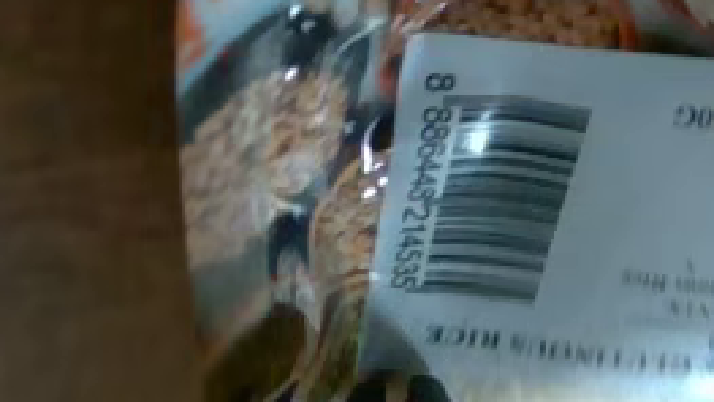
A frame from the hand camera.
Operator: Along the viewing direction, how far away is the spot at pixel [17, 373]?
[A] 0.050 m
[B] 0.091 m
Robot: [B] 0.091 m
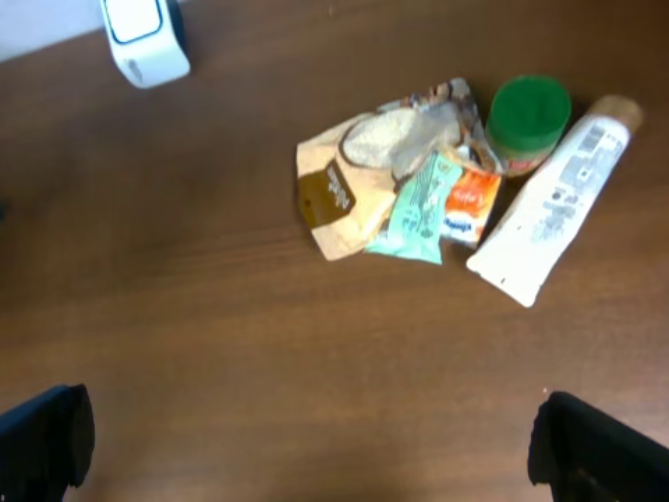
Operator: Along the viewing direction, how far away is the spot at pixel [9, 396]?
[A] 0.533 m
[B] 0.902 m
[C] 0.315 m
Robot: [A] 0.533 m
